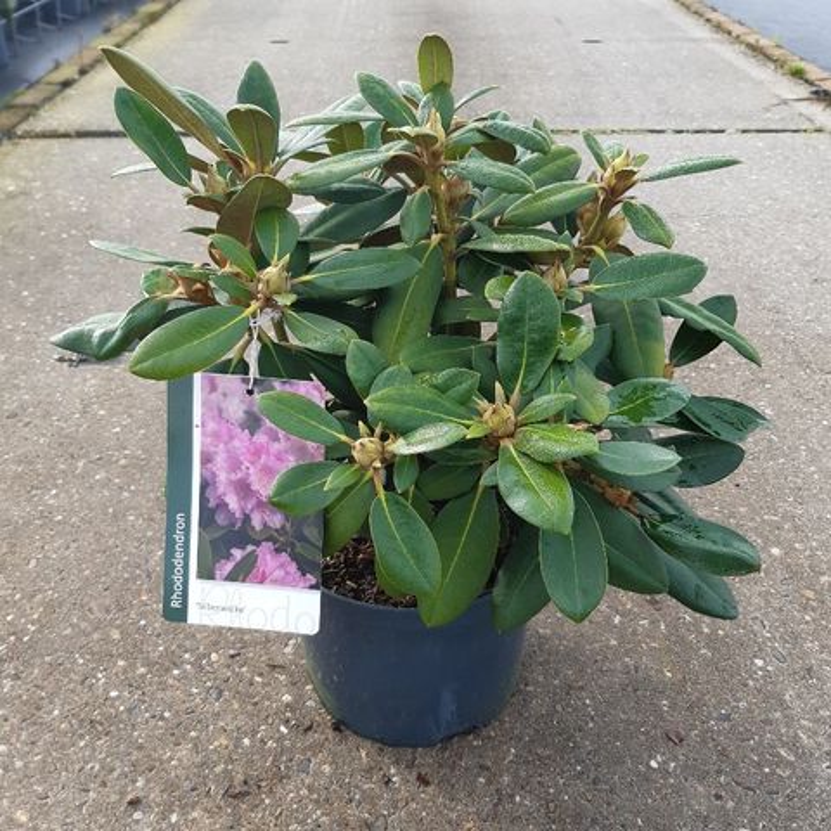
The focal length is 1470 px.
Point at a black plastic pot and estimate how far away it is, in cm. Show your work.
Location: (411, 670)
Opposite edges: (307, 662), (515, 679)
Apparent size = sqrt((515 - 307)^2 + (679 - 662)^2) = 209 px
Actual size ≈ 17.4 cm
Depth = focal length * actual size / apparent size = 1470 * 17.4 / 209 = 122.4 cm
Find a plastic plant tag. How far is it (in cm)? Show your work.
Location: (236, 511)
Opposite edges: (219, 376), (253, 625)
Apparent size = sqrt((253 - 219)^2 + (625 - 376)^2) = 251 px
Actual size ≈ 17.8 cm
Depth = focal length * actual size / apparent size = 1470 * 17.8 / 251 = 104.2 cm
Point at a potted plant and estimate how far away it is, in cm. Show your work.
Location: (444, 373)
Opposite edges: (116, 51), (599, 601)
Apparent size = sqrt((599 - 116)^2 + (601 - 51)^2) = 732 px
Actual size ≈ 51.9 cm
Depth = focal length * actual size / apparent size = 1470 * 51.9 / 732 = 104.2 cm
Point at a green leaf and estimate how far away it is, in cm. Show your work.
Location: (463, 554)
Opposite edges: (440, 625), (482, 489)
Apparent size = sqrt((482 - 440)^2 + (625 - 489)^2) = 142 px
Actual size ≈ 10.3 cm
Depth = focal length * actual size / apparent size = 1470 * 10.3 / 142 = 106.6 cm
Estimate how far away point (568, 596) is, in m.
1.004
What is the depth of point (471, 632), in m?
1.188
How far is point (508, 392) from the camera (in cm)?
99.0
